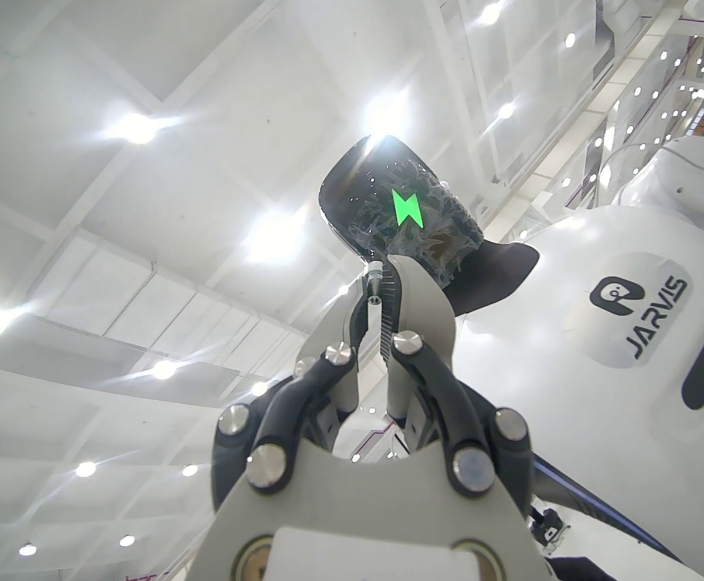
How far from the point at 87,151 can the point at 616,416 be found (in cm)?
441.0

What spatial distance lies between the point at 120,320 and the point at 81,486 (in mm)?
3219

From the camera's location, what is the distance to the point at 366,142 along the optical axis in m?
0.352

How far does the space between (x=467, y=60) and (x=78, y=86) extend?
4.412m

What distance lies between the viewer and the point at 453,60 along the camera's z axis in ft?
10.608

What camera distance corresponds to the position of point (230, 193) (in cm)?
357.6

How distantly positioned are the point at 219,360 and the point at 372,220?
5.139 metres

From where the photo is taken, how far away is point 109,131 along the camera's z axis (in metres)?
2.857

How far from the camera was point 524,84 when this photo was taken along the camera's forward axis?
3783 millimetres

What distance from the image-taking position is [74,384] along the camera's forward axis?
412.1 cm

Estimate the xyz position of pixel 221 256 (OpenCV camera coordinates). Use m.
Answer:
(-1.834, -0.493, 4.041)

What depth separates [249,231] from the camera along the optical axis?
12.975 ft

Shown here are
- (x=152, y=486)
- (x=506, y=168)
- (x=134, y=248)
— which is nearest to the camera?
(x=134, y=248)

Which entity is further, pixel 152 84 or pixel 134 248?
pixel 134 248

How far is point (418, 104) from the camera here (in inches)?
140.88

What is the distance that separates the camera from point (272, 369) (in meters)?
5.322

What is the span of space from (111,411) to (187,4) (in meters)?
5.386

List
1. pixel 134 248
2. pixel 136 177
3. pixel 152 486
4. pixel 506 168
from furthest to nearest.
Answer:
1. pixel 152 486
2. pixel 506 168
3. pixel 134 248
4. pixel 136 177

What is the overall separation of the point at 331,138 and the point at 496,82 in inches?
96.10

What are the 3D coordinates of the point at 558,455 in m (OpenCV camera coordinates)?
(0.159, 0.126, 0.206)

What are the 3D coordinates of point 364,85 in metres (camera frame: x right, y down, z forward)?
(0.182, -2.528, 3.273)

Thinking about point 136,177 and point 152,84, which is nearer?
point 152,84

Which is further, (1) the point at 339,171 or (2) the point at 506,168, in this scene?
(2) the point at 506,168
